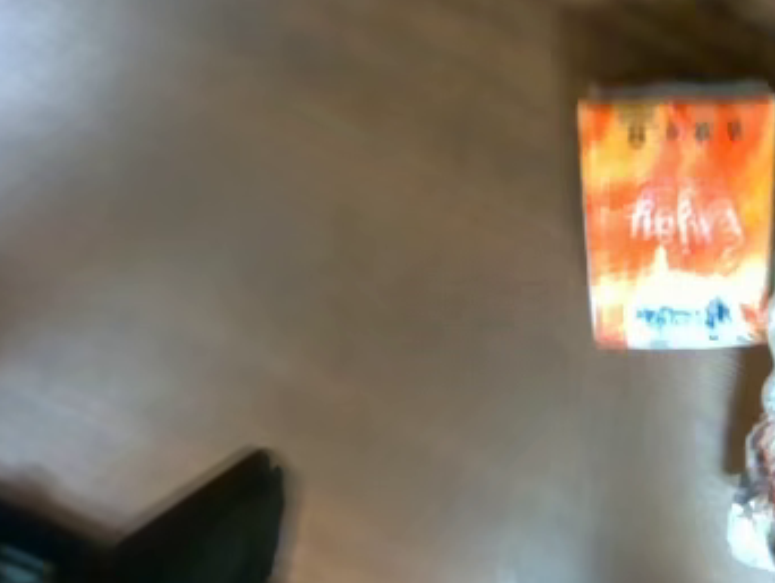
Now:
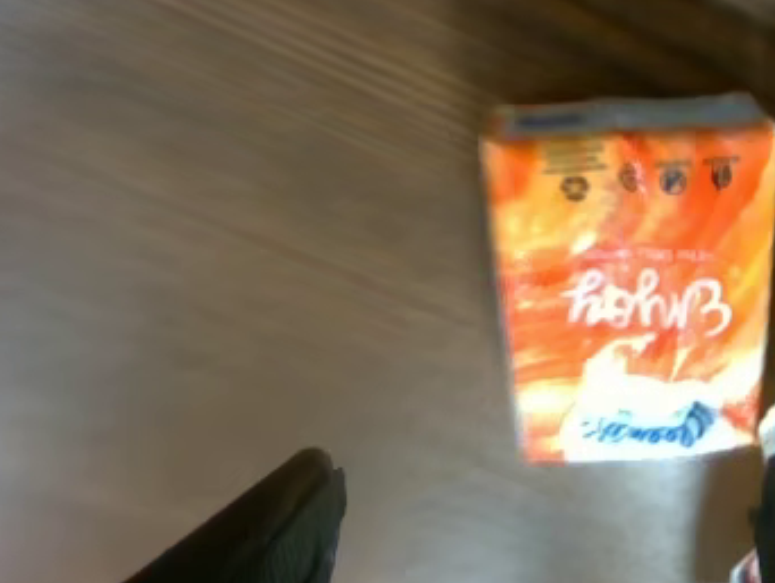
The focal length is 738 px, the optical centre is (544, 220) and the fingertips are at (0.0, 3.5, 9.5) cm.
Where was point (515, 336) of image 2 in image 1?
[593, 245]
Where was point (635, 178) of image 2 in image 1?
[677, 133]
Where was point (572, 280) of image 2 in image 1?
[633, 205]
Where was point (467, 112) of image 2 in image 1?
[569, 91]
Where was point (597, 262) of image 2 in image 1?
[650, 192]
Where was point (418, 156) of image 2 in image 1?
[533, 120]
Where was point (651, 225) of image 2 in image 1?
[687, 166]
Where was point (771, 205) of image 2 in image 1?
[771, 154]
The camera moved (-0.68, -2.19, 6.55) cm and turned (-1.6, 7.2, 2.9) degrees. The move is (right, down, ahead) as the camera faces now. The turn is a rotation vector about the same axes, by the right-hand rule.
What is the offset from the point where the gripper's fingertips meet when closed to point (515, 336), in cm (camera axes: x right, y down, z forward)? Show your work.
Match in image 1: (593, 245)
Lens distortion: small
Corrected for the turn = (593, 245) rotated by (1.6, -7.2, -2.9) degrees = (501, 224)
Shift in y = 224 - 336 = -112 px
Pixels from centre = 224 - 220 = 4 px
Depth = (focal length × move down - pixels from centre × move ahead) / shift = (738 × (-2.19) - 4 × 6.55) / (-112) = (-1616.22 - 26.2) / (-112) = -1642.42 / (-112) = 14.7 cm
Right of the camera = (x - centre x) × depth / focal length = (515 - 544) × 14.7 / 738 = -0.6 cm
Down from the camera = (y - centre y) × depth / focal length = (336 - 220) × 14.7 / 738 = 2.3 cm
From the fingertips = (right, down, depth) - fingertips = (-0.6, 2.3, 14.7) - (0.0, 3.5, 9.5) = (-0.6, -1.2, 5.2) cm
If I closed now, would that point be between the fingertips? no
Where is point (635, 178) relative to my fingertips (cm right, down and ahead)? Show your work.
Match in image 1: (677, 133)
Lens distortion: small
Corrected for the turn = (677, 133) rotated by (1.6, -7.2, -2.9) degrees = (578, 109)
Shift in y = 109 - 178 = -69 px
Pixels from centre = 109 - 220 = -111 px
Depth = (focal length × move down - pixels from centre × move ahead) / shift = (738 × (-2.19) - (-111) × 6.55) / (-69) = (-1616.22 - (-727.05)) / (-69) = -889.17 / (-69) = 12.9 cm
Right of the camera = (x - centre x) × depth / focal length = (635 - 544) × 12.9 / 738 = 1.6 cm
Down from the camera = (y - centre y) × depth / focal length = (178 - 220) × 12.9 / 738 = -0.7 cm
From the fingertips = (right, down, depth) - fingertips = (1.6, -0.7, 12.9) - (0.0, 3.5, 9.5) = (1.6, -4.2, 3.4) cm
If I closed now, would that point be between the fingertips? no
